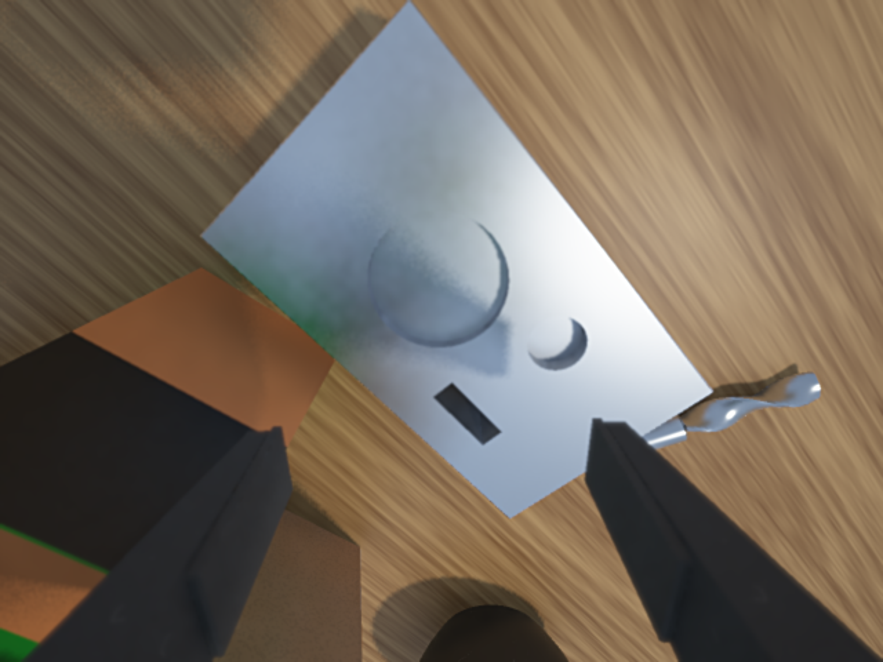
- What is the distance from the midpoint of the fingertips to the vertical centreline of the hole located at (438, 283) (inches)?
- 0.9 inches
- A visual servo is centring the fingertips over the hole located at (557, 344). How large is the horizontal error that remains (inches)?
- 1.2 inches
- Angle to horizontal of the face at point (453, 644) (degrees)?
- 71°
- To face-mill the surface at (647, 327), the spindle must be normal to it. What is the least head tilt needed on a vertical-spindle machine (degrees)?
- 0°
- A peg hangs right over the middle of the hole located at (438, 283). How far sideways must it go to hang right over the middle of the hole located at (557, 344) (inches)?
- 1.4 inches
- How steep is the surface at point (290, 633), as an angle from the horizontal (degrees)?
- 68°
